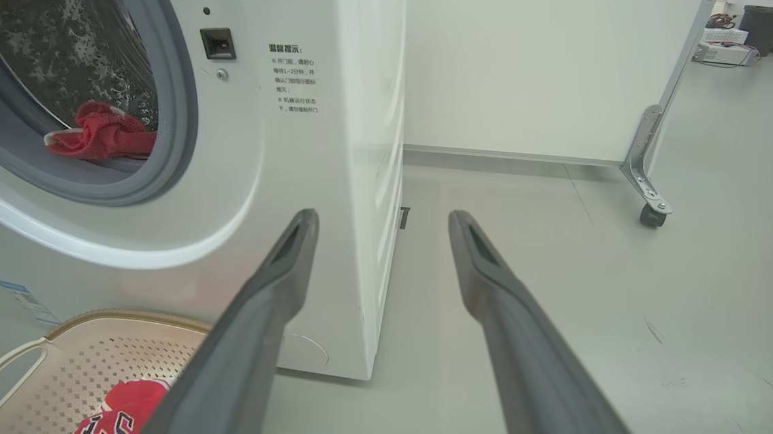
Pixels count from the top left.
What is the depth value of the wheeled metal frame leg at pixel x=656, y=210, in cm?
Answer: Roughly 70.7 centimetres from the viewpoint.
Does the printed notice at pixel x=293, y=65 measure less than 5 centimetres from side to side? Return a boolean.
Answer: true
How far away from the viewer does the white washer at pixel x=123, y=232 sit, in cm?
Answer: Around 36.9 centimetres.
